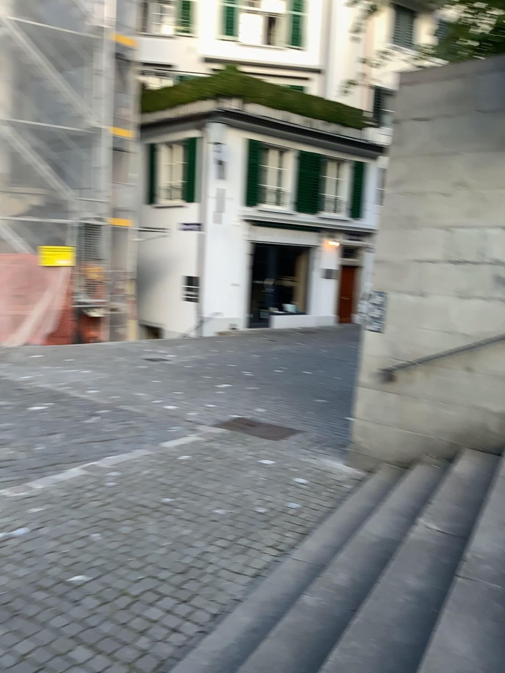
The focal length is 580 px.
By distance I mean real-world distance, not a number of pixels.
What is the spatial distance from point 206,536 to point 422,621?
1752 millimetres

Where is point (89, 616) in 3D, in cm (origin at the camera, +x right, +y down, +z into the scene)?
(-79, 135, 286)

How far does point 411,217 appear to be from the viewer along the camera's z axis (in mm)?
4958

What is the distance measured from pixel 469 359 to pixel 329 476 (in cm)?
149

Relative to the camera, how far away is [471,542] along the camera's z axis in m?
2.80

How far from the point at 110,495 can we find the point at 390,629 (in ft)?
8.72

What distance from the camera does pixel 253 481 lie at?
4780 mm

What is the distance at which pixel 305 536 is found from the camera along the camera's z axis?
12.1 ft

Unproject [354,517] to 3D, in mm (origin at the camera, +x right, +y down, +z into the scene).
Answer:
(659, 1172, 3800)

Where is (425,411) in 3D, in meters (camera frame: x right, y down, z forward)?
(1.43, 0.62, 4.85)

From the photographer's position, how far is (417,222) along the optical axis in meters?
4.91

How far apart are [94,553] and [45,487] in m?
1.20

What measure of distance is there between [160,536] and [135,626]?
96cm

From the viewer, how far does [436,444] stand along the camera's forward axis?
4708 millimetres

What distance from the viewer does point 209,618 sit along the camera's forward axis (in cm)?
284

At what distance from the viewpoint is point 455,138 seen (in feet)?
15.3

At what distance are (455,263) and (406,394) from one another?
3.85 ft

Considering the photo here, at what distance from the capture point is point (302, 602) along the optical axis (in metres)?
2.68
